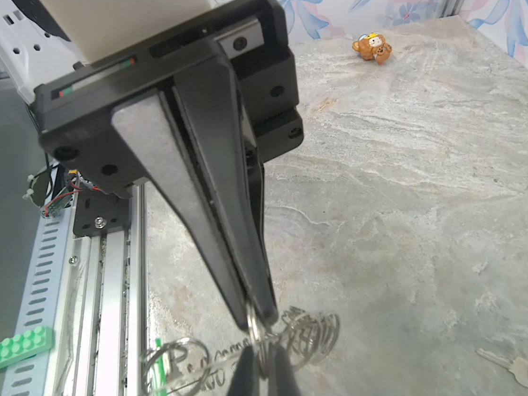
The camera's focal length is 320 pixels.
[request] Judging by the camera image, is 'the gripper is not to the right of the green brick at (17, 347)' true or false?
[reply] False.
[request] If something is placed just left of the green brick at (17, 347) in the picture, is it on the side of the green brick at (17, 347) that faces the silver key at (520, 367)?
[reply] No.
